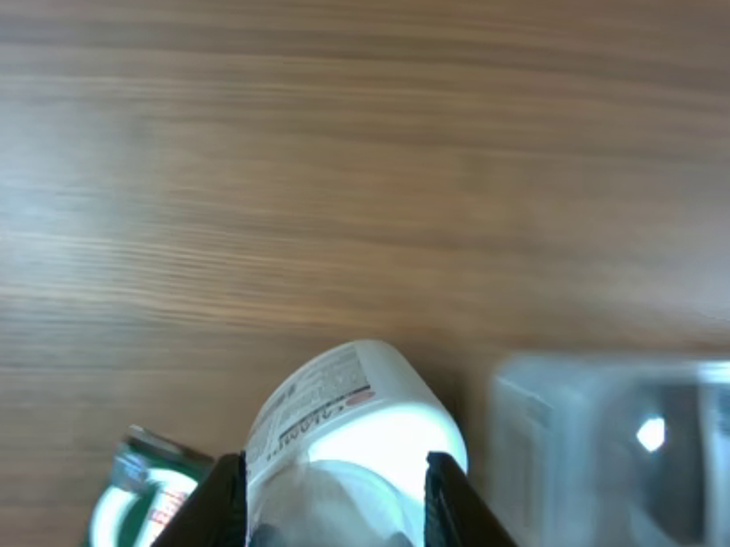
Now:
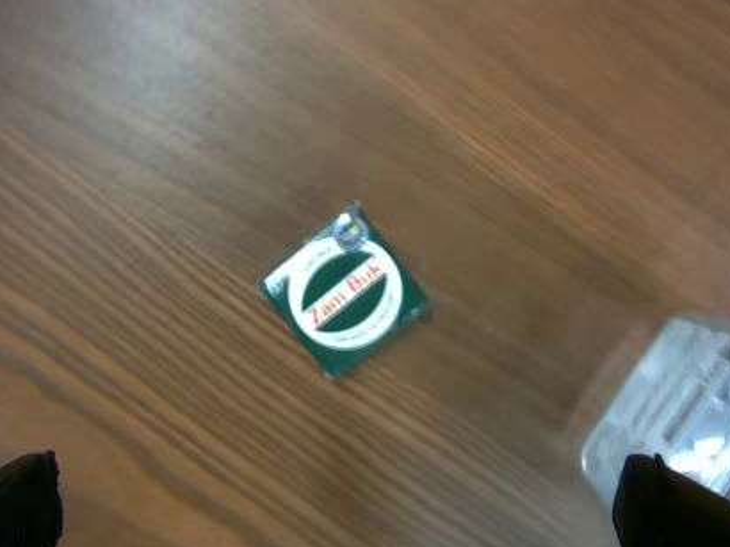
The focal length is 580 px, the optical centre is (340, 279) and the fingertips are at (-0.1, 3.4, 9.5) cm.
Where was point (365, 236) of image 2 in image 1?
[147, 466]
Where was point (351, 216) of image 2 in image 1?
[124, 454]
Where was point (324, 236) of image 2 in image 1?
[111, 486]
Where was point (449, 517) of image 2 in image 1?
out of view
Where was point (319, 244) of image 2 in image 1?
[110, 498]
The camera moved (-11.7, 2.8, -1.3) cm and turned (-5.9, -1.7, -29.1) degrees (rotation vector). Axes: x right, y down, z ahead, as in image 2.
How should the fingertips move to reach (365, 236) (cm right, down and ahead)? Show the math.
Match in image 1: (147, 466)
Lens distortion: small
Without the rotation = (147, 466) rotated by (5.9, 1.7, 29.1) degrees = (119, 294)
Parallax in x = 119 - 365 = -246 px
Pixels from centre = 119 - 340 = -221 px
Depth = (focal length * move right - pixels from centre * move ahead) / parallax = (580 * (-11.7) - (-221) * (-1.3)) / (-246) = (-6786 - 287.3) / (-246) = -7073.3 / (-246) = 28.8 cm
Right of the camera = (x - centre x) * depth / focal length = (365 - 340) * 28.8 / 580 = 1.2 cm
Down from the camera = (y - centre y) * depth / focal length = (236 - 279) * 28.8 / 580 = -2.1 cm
Offset = (right, down, depth) - fingertips = (1.2, -2.1, 28.8) - (-0.1, 3.4, 9.5) = (1.3, -5.5, 19.3) cm
Would the fingertips close on that exact spot? no
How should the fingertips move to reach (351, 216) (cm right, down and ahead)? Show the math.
Match in image 1: (124, 454)
Lens distortion: small
Without the rotation = (124, 454) rotated by (5.9, 1.7, 29.1) degrees = (104, 273)
Parallax in x = 104 - 351 = -247 px
Pixels from centre = 104 - 340 = -236 px
Depth = (focal length * move right - pixels from centre * move ahead) / parallax = (580 * (-11.7) - (-236) * (-1.3)) / (-247) = (-6786 - 306.8) / (-247) = -7092.8 / (-247) = 28.7 cm
Right of the camera = (x - centre x) * depth / focal length = (351 - 340) * 28.7 / 580 = 0.5 cm
Down from the camera = (y - centre y) * depth / focal length = (216 - 279) * 28.7 / 580 = -3.1 cm
Offset = (right, down, depth) - fingertips = (0.5, -3.1, 28.7) - (-0.1, 3.4, 9.5) = (0.6, -6.5, 19.2) cm
Would the fingertips close on that exact spot? no
